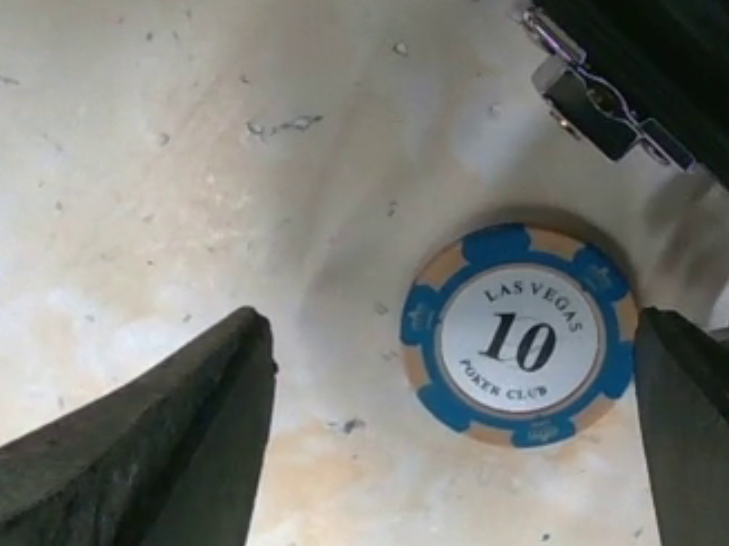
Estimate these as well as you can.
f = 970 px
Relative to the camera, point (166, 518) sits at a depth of 10.2 cm.
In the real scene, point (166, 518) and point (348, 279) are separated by 6.6 cm, point to point.
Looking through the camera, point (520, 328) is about 15.9 cm away.
